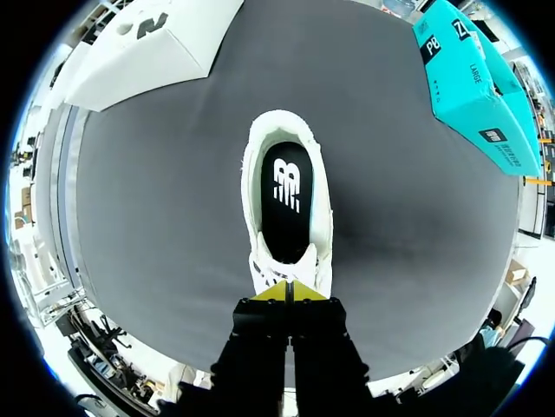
1. distance from camera to the black insole at 286,208?
Roughly 20.7 centimetres.
2. Please verify whether the lens is less than 30 centimetres from the spot at pixel 292,86. (yes/no)
Yes.
3. Let me know the depth of the spot at pixel 149,245.
Roughly 25.6 centimetres.
4. How far into the scene is the spot at pixel 380,281, counting from the camera?
Roughly 26.4 centimetres.
5. So how far away from us is the spot at pixel 302,62 in this picture?
Roughly 20.9 centimetres.
6. Is the spot at pixel 313,68 more than 50 centimetres from where the picture was taken? (yes/no)
No.
7. How far do you reckon the spot at pixel 313,68 is from the black insole at 286,208?
Roughly 21.9 centimetres.
